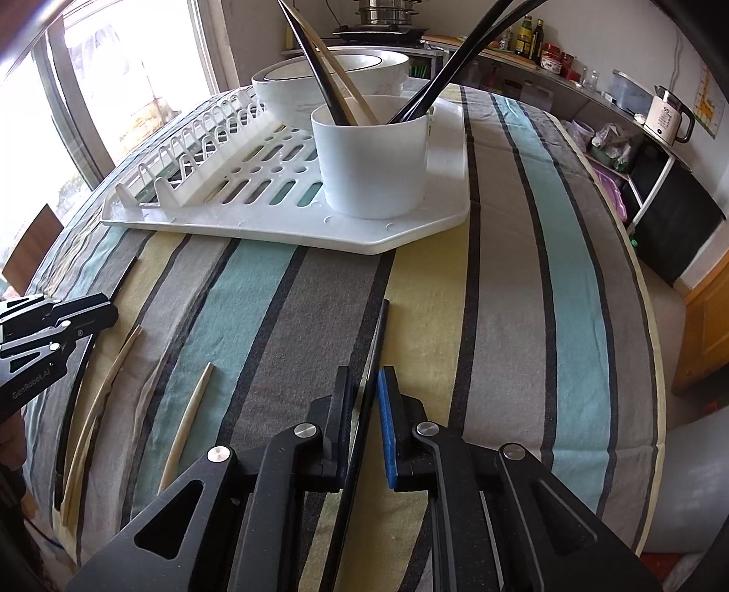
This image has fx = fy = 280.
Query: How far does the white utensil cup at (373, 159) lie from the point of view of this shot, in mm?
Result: Around 128 mm.
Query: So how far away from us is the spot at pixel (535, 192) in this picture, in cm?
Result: Around 19.7 cm.
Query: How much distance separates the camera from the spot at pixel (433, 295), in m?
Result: Maybe 0.149 m.
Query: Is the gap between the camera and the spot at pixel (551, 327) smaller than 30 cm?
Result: yes
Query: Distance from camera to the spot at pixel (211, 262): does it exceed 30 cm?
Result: no
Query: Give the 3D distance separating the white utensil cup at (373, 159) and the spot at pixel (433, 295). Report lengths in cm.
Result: It's about 7.8 cm.
